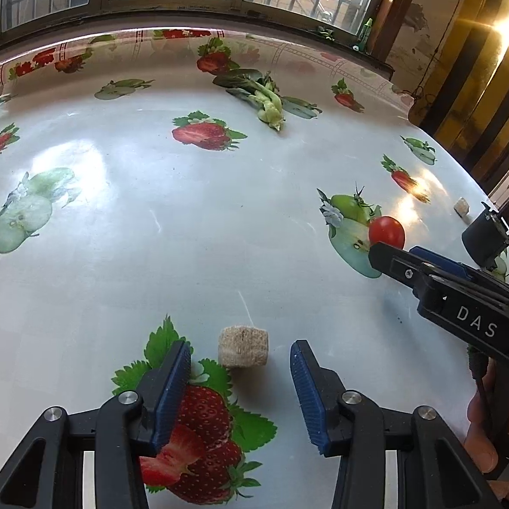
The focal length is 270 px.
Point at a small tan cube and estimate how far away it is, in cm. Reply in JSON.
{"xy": [243, 347], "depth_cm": 11.1}
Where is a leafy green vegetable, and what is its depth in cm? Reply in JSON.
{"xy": [264, 98], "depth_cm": 27.4}
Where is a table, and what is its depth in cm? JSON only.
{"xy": [150, 237], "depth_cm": 15.8}
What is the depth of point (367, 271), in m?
0.18
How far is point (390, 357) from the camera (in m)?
0.15
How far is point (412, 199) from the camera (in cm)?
26.6
